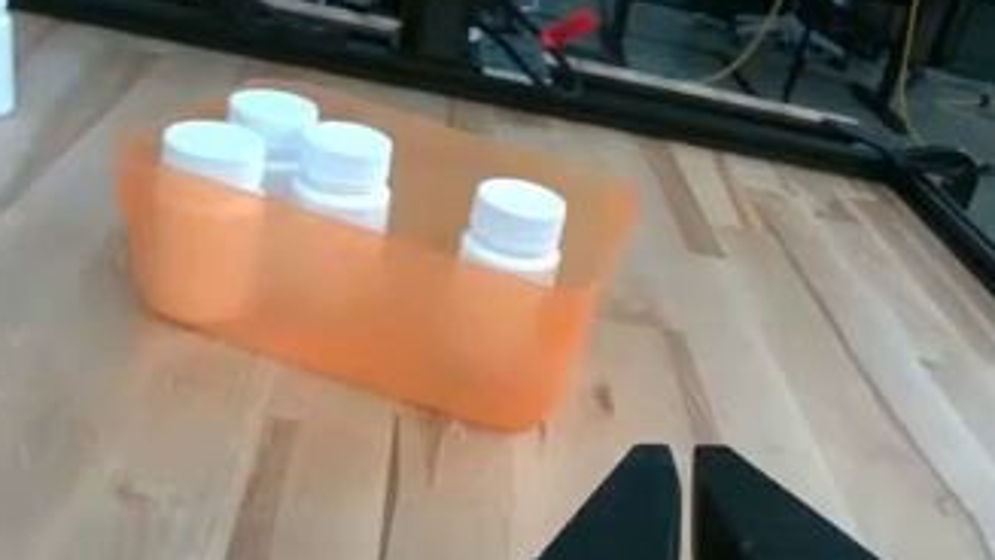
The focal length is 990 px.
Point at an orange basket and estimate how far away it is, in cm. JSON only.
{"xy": [354, 302], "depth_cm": 36.3}
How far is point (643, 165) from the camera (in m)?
0.675
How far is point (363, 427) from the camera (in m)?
0.356
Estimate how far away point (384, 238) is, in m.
0.347
